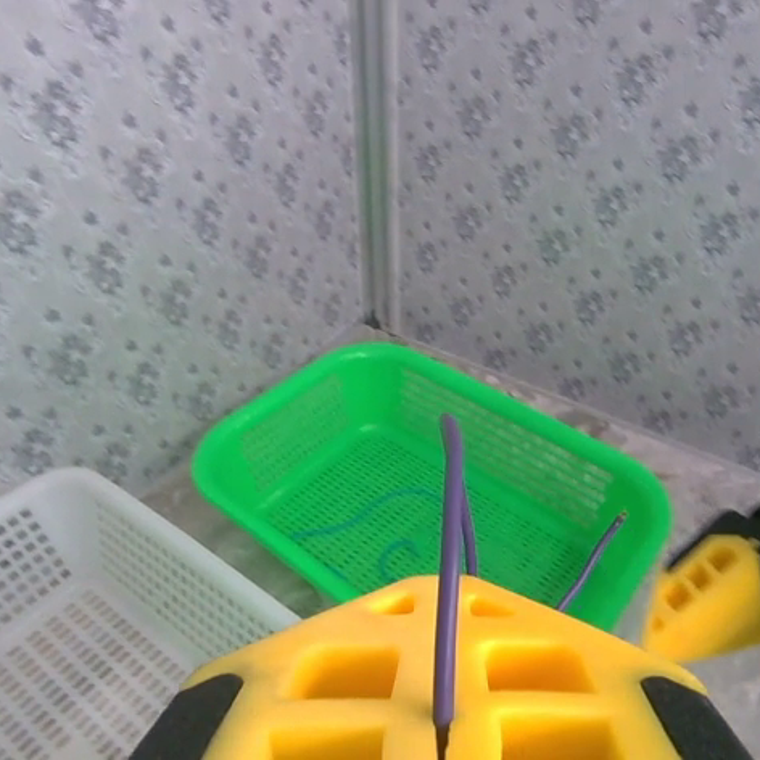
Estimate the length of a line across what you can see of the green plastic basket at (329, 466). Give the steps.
True size ~ 37.6 cm
Opposite edges: (242, 408), (626, 600)
Size in the image = sqrt((626 - 242)**2 + (600 - 408)**2) = 429 px
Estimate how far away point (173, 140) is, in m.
0.564
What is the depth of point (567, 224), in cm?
72.5
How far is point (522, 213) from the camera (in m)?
0.749
